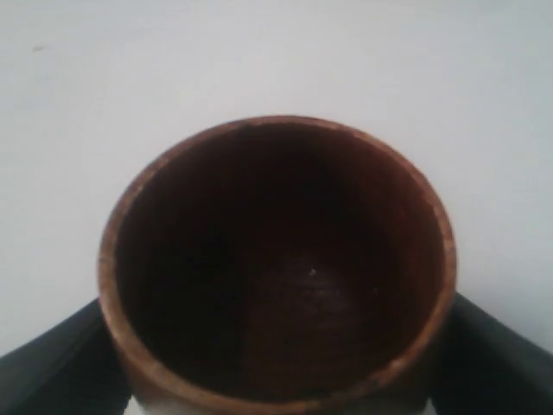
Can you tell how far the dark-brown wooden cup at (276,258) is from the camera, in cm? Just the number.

14.0

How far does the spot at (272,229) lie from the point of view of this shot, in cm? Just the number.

13.5

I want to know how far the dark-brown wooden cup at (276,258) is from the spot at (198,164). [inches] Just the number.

1.9

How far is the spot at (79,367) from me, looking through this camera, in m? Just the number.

0.080

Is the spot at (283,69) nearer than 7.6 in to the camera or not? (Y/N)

N.

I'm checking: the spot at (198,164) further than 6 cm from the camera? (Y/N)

Y.

